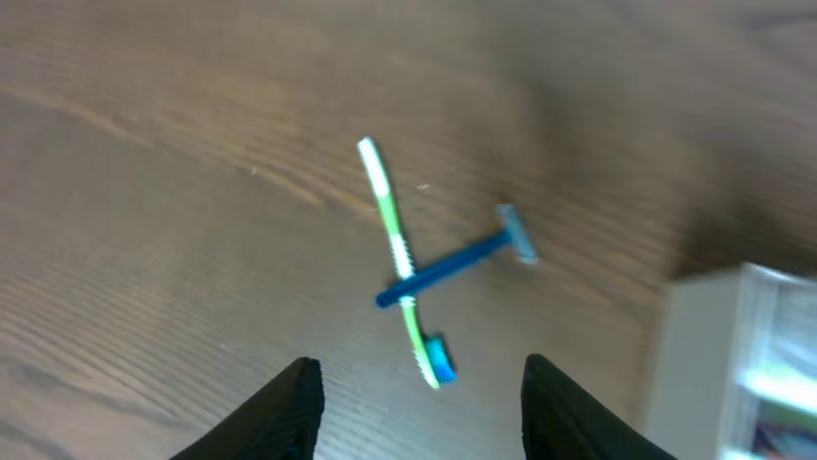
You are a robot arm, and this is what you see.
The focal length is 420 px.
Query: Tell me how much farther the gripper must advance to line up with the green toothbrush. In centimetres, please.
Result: 15.3
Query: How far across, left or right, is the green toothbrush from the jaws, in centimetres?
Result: right 1.3
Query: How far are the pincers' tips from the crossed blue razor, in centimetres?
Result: 22.2
